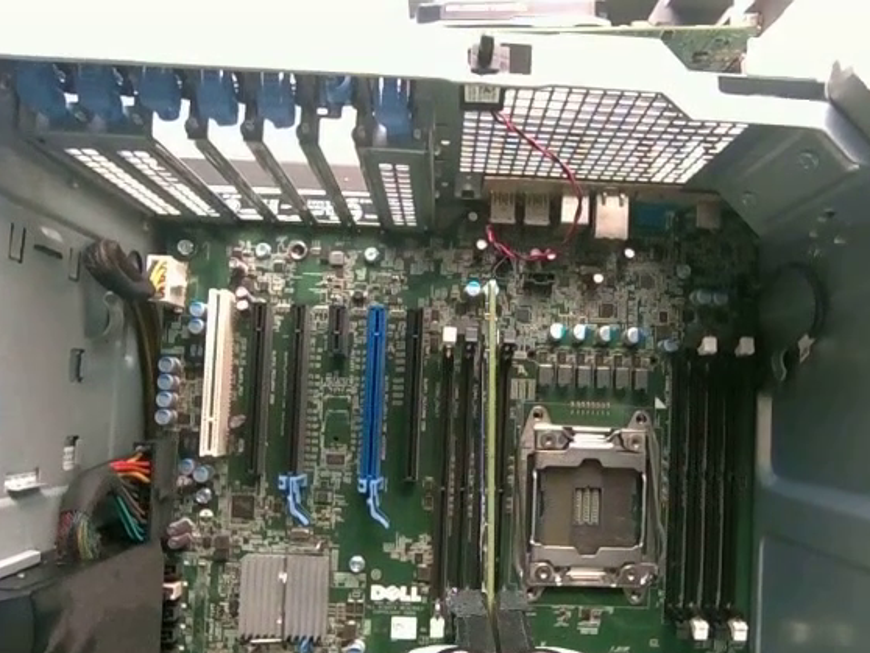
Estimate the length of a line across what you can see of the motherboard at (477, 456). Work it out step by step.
Physical size ≈ 30.4 cm
Endpoints: (180, 472), (752, 443)
Apparent size = √((752 - 180)² + (472 - 443)²) = 573 px
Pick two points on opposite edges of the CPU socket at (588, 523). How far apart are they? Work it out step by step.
Physical size ≈ 8.4 cm
Endpoints: (585, 587), (594, 428)
Apparent size = √((594 - 585)² + (587 - 428)²) = 159 px
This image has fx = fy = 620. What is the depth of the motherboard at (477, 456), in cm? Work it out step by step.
Distance = focal length · physical size / apparent size = 620 · 30.4 / 573 = 32.9 cm
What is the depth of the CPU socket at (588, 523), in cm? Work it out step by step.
Distance = focal length · physical size / apparent size = 620 · 8.4 / 159 = 32.8 cm
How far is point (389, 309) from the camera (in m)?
0.330
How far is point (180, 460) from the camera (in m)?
0.319
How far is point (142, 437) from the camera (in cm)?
32.5
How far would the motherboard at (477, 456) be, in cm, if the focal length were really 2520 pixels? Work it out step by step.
Distance = focal length · physical size / apparent size = 2520 · 30.4 / 573 = 133.7 cm
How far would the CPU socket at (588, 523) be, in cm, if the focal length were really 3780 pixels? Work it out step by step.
Distance = focal length · physical size / apparent size = 3780 · 8.4 / 159 = 199.7 cm
